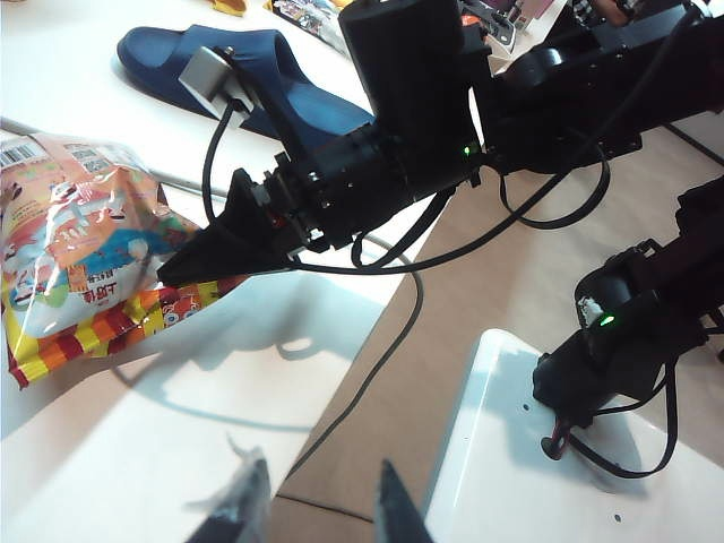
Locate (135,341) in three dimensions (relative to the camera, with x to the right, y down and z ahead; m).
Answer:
(-0.133, 0.038, 0.290)

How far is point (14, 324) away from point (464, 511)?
293 mm

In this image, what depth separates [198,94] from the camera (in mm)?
288

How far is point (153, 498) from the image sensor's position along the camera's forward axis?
271 millimetres

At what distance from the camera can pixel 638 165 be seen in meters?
3.356

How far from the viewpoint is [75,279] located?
252mm

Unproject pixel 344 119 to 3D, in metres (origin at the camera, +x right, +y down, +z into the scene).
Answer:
(-0.030, -0.170, 0.570)

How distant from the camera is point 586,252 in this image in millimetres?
2342

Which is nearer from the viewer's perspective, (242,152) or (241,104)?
(241,104)

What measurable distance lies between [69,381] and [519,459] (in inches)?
12.63

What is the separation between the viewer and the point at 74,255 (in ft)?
0.830

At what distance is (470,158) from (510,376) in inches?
9.75

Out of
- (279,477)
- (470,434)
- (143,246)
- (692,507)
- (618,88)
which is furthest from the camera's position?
(692,507)

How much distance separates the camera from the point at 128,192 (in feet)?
0.918

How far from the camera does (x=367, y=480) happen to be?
1.156 metres

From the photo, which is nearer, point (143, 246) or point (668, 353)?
point (143, 246)

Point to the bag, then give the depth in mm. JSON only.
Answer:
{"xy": [89, 256], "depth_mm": 258}

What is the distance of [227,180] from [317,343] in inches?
7.08
